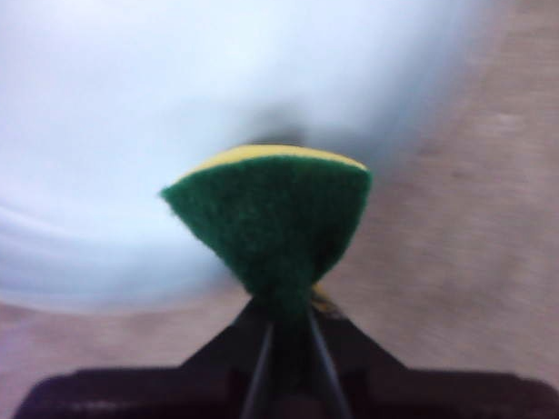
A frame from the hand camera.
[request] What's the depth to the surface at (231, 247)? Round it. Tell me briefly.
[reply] About 11 centimeters.
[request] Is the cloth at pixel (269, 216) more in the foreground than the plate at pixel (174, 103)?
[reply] Yep.
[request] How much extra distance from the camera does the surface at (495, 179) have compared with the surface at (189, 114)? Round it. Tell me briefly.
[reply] Looks like 4 centimeters.
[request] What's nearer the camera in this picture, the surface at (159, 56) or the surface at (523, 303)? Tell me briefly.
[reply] The surface at (159, 56) is the nearer one.
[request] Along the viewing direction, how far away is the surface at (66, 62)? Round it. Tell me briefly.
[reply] Roughly 18 centimeters from the viewpoint.
